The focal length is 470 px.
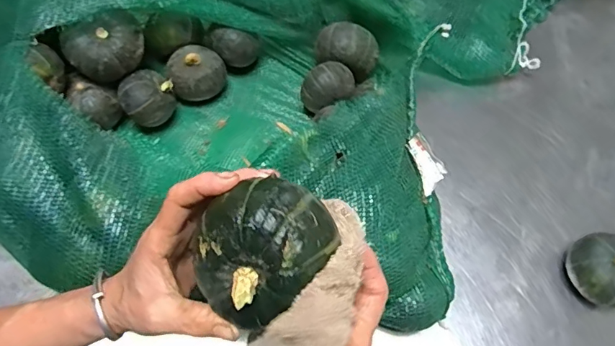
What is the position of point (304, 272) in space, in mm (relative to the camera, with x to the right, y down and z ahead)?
(-2, 56, 268)

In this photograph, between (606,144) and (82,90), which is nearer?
(82,90)

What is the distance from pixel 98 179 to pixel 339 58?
0.364m

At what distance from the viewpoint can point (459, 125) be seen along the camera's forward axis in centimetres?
72.8

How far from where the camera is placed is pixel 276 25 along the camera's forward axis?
2.348 ft

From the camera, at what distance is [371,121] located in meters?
0.565

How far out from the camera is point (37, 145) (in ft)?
1.735

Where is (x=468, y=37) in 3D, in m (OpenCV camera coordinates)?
(0.250, -0.211, 0.733)

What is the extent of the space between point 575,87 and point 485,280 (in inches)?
15.00

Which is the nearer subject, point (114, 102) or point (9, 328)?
point (9, 328)

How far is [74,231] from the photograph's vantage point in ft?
1.679

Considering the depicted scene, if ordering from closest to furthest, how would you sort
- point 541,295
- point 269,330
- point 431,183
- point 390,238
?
1. point 269,330
2. point 390,238
3. point 431,183
4. point 541,295

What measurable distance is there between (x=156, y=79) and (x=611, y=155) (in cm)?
69.1

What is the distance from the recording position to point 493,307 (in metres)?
0.615

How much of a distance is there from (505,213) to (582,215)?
0.380 feet

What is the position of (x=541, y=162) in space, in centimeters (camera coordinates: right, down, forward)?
(35.9, -1.6, 72.3)

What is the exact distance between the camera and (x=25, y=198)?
1.688 feet

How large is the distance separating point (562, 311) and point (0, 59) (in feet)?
2.523

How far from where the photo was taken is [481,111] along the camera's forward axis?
0.751m

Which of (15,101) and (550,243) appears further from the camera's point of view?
(550,243)

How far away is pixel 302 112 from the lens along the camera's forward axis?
73.1 cm

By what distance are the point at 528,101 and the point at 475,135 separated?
122 mm

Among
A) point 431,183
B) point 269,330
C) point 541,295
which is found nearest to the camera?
point 269,330
